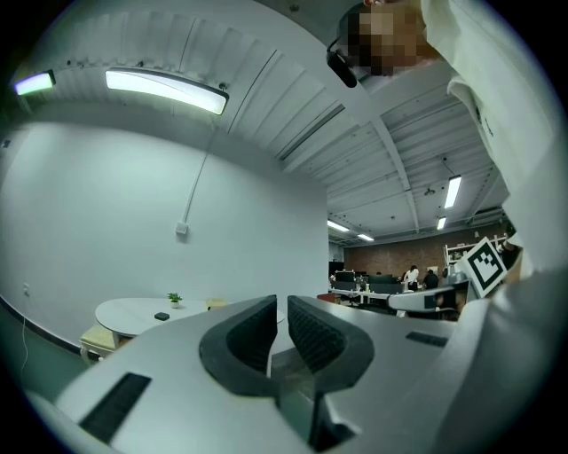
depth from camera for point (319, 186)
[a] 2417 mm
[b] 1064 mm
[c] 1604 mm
[a] 2417 mm
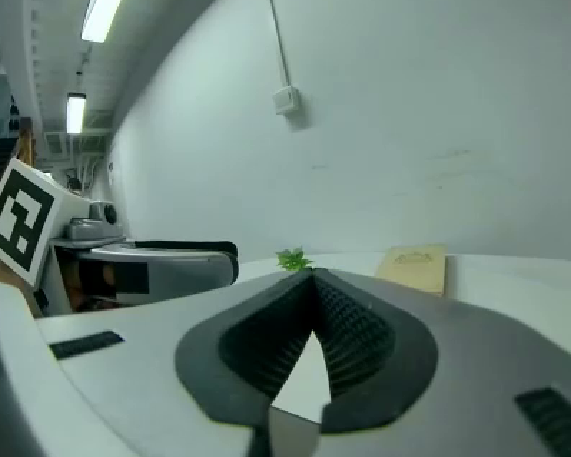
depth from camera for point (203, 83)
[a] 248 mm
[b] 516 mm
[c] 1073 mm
[c] 1073 mm
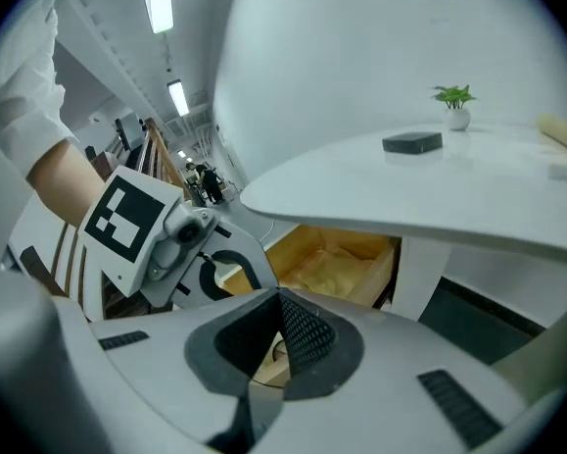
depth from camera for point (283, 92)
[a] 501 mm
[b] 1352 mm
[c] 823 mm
[c] 823 mm
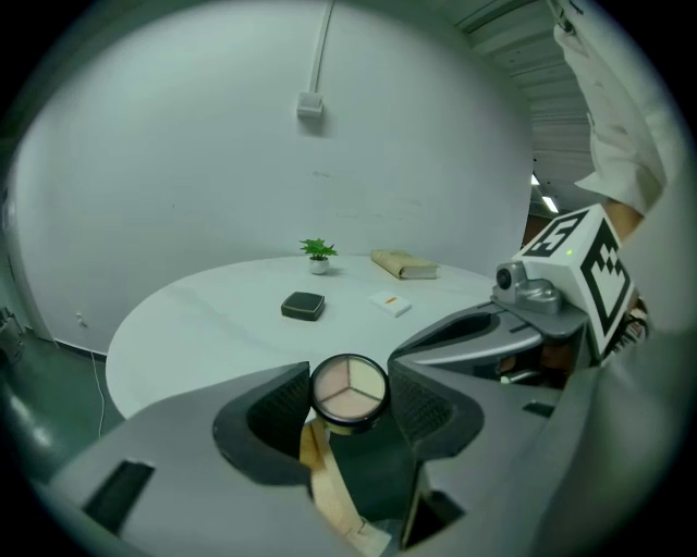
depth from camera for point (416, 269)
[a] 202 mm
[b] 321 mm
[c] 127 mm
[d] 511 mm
[d] 511 mm
